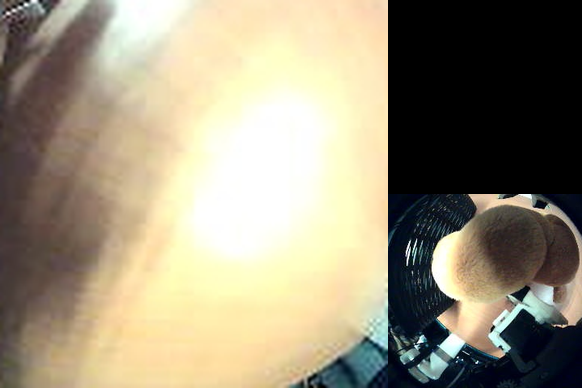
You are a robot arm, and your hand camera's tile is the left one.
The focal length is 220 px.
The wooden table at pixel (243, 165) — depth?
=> 16.8 centimetres
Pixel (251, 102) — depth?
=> 15.2 centimetres
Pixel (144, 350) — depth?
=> 18.7 centimetres
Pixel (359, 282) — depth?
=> 40.1 centimetres
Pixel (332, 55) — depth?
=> 16.5 centimetres
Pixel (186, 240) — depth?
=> 16.9 centimetres
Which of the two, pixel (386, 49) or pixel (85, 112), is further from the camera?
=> Pixel (386, 49)
